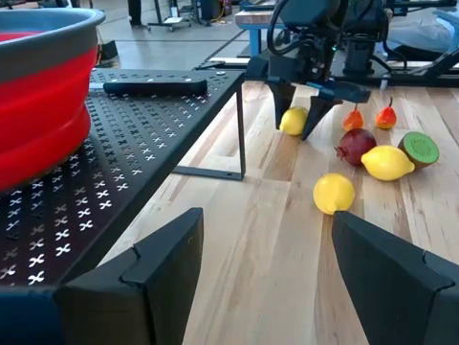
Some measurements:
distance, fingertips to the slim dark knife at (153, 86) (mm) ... 234
